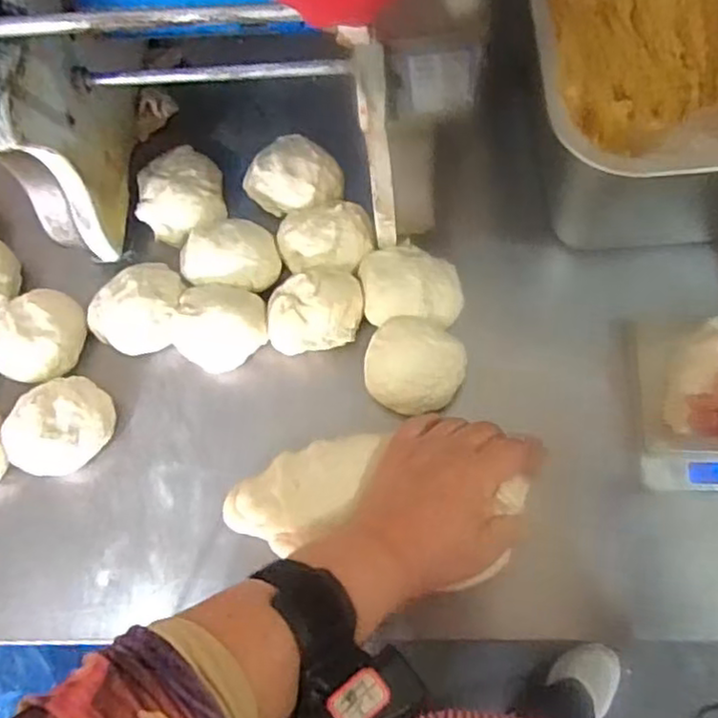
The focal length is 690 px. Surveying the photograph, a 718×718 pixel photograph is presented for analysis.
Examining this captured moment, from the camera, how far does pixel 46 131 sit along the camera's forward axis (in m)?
0.439

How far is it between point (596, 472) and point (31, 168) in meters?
0.444

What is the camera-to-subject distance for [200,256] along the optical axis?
523mm

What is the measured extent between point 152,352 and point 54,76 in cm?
19.8

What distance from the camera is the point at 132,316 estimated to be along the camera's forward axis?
519 millimetres

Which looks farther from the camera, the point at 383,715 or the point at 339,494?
the point at 339,494

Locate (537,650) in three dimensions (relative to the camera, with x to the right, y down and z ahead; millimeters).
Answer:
(303, 495, 1167)

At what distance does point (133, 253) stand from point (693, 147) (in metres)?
0.426

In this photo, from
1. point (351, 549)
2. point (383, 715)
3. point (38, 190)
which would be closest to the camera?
point (383, 715)

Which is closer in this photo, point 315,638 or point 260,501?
point 315,638

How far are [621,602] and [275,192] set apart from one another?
392 mm

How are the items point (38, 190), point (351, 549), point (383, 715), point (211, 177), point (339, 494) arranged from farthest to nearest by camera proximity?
point (211, 177), point (38, 190), point (339, 494), point (351, 549), point (383, 715)

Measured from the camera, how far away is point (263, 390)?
528 millimetres

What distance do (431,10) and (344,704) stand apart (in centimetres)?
32.1

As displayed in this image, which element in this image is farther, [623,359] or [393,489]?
[623,359]

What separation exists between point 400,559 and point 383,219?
23.9 cm

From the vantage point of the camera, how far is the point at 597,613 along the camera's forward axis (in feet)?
1.549

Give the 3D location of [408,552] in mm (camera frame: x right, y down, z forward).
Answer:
(27, 106, 379)

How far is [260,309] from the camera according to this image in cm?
50.7

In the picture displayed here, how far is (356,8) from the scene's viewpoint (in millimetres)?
249

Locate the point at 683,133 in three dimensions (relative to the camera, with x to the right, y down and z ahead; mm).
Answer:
(168, -117, 344)

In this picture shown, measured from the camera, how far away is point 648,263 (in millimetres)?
510

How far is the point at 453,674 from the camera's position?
1133 mm
